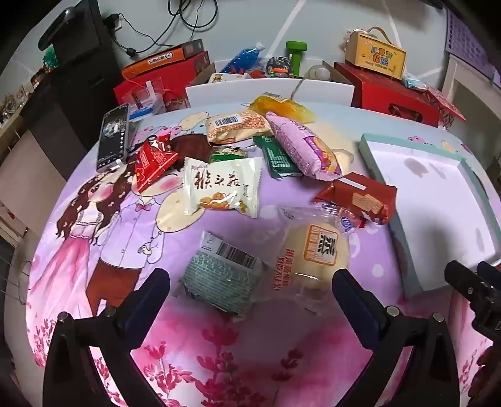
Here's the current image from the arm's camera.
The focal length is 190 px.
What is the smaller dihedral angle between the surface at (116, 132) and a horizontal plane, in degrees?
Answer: About 21 degrees.
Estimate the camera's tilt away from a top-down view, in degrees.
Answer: About 37 degrees.
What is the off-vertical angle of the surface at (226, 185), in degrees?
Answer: About 66 degrees.
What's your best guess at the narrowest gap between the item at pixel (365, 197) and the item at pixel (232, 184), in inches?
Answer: About 2.2 inches.
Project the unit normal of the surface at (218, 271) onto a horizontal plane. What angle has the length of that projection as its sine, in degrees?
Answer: About 3 degrees.
